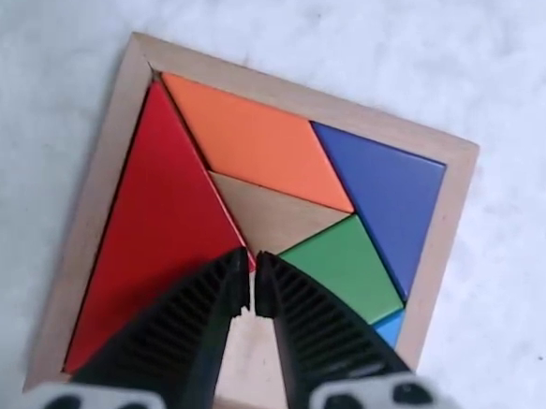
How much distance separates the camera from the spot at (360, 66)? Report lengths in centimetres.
Somewhere near 14.7 centimetres.
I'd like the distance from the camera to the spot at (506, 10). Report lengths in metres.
Depth: 0.152 metres.
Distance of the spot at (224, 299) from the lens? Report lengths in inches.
It's roughly 4.4 inches from the lens.
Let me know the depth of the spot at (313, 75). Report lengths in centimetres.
14.6 centimetres, roughly.
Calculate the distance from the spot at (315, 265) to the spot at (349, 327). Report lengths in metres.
That's roughly 0.042 metres.
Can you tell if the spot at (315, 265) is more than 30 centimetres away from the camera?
no
